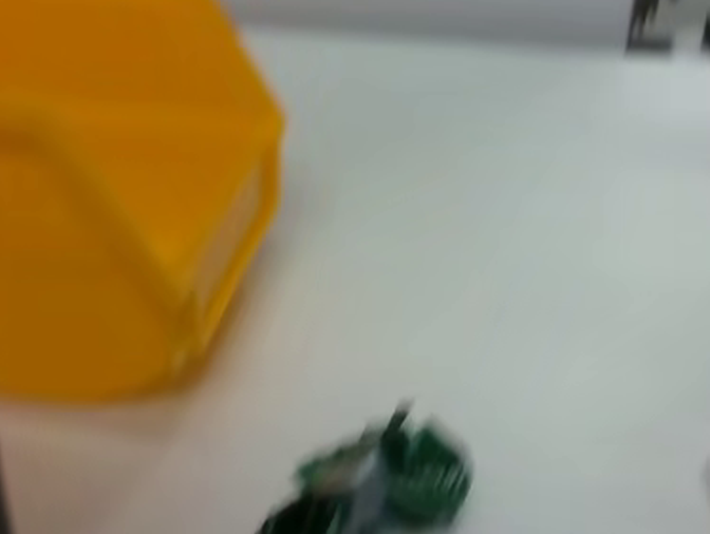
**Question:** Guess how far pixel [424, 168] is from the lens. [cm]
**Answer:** 55.7 cm

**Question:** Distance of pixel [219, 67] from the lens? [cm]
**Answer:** 44.3 cm

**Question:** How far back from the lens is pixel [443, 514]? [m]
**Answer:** 0.332 m

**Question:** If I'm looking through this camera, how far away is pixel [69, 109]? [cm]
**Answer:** 46.1 cm

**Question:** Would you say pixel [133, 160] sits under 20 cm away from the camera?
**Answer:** no

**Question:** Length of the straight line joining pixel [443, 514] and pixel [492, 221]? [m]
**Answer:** 0.205 m

